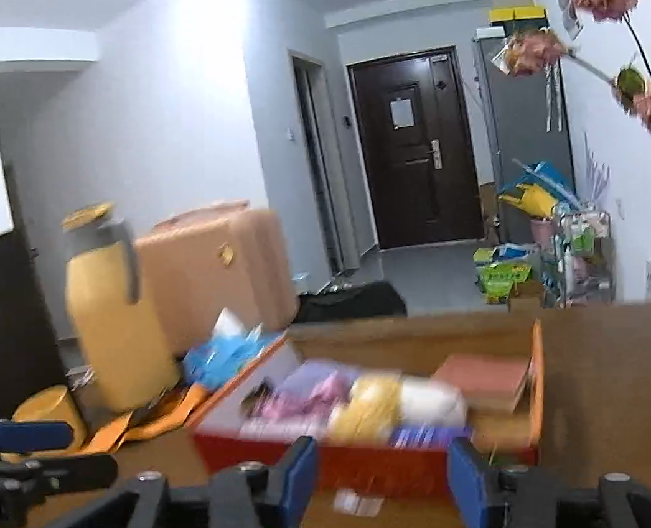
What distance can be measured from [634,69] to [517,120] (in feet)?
8.734

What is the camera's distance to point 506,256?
2.927 m

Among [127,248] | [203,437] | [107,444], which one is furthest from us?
[127,248]

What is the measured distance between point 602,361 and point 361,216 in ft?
14.551

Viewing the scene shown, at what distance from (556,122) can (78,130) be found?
368.6 cm

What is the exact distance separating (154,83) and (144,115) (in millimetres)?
249

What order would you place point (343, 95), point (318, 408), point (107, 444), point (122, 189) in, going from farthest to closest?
point (343, 95)
point (122, 189)
point (107, 444)
point (318, 408)

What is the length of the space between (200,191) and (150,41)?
50.39 inches

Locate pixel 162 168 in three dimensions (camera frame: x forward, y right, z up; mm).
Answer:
(3236, -1205, 727)

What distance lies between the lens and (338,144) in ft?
14.508

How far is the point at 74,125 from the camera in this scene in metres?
3.452

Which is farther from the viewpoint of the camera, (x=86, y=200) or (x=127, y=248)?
(x=86, y=200)

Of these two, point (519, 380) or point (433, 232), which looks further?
point (433, 232)

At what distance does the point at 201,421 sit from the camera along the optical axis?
1.453 feet

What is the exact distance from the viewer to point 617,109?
4.993ft

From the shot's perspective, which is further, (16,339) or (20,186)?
(20,186)

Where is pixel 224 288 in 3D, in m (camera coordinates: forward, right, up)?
(0.745, -0.164, -0.038)

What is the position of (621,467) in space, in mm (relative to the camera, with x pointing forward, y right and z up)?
(312, 255, -170)

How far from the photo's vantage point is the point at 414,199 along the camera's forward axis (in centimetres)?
493.2

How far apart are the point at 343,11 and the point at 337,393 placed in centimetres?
484.7

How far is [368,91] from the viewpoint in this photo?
4811 mm

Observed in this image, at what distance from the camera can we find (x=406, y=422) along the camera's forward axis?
42.5 cm

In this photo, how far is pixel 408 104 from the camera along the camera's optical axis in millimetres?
4708
